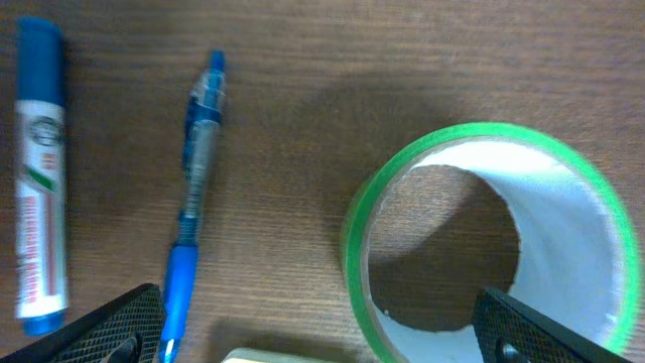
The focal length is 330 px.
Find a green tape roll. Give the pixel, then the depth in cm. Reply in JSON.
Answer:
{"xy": [494, 241], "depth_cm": 14.9}

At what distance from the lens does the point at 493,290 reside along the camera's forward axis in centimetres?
8.9

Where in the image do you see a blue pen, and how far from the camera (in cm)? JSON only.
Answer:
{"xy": [190, 192], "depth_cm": 14.4}

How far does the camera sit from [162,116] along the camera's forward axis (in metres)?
0.156

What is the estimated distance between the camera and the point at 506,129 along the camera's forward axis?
10.3 centimetres

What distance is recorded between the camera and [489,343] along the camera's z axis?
87 mm

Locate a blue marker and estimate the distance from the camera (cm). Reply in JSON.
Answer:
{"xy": [40, 233], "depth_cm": 13.9}

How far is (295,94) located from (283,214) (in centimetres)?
5.7

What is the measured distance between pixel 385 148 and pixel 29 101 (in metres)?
0.160

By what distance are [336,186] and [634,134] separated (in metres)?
0.141

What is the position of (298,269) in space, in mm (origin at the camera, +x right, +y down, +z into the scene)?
(-9, 41, 150)

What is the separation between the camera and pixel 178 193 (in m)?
0.153

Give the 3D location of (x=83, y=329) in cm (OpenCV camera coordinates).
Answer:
(-4.8, 3.0, 6.6)

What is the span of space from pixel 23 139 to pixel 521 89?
0.227m

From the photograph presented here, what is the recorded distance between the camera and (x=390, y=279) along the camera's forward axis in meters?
0.148

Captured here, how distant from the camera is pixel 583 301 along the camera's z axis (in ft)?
0.357

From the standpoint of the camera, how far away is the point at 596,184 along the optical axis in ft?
0.325
